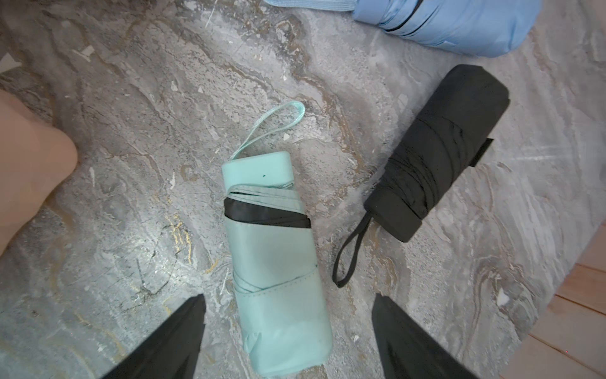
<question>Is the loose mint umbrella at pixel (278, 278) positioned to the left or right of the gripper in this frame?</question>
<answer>From what I can see, left.</answer>
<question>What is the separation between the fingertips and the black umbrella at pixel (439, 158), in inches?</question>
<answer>Something like 6.8in.</answer>
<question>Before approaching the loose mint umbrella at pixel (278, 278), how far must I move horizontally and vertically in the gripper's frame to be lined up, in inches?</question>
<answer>Shift 0.4in left and 1.5in down.</answer>
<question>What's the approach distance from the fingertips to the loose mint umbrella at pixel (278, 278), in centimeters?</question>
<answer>Roughly 5.0cm.</answer>
